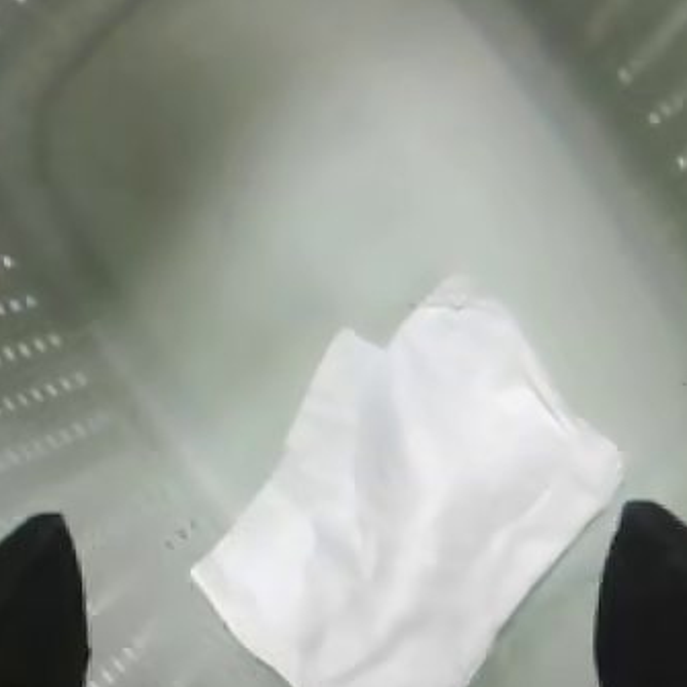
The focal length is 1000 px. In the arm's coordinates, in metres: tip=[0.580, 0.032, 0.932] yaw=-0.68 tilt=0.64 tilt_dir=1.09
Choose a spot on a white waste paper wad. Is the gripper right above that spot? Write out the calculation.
White waste paper wad: at (439, 478)
Where the gripper would land: (421, 585)
Error right in the image ~ 0.006 m
Error up in the image ~ 0.029 m
Image right, in the arm's axes = (cos(yaw), sin(yaw)) = (cos(-0.68), sin(-0.68)) = (0.778, -0.629)
Image up, in the arm's axes = (-sin(yaw), cos(yaw)) = (0.629, 0.778)
Move = error right * image right + error up * image up = 0.006 * (0.778, -0.629) + 0.029 * (0.629, 0.778) = (0.023, 0.019) m
Goal = tip + move = (0.580, 0.032) + (0.023, 0.019) = (0.603, 0.051) m
Length of the move = sqrt(0.023**2 + 0.019**2) = 0.030 m
Lined up (within 0.02 m)? 0.030 >= 0.02, so no
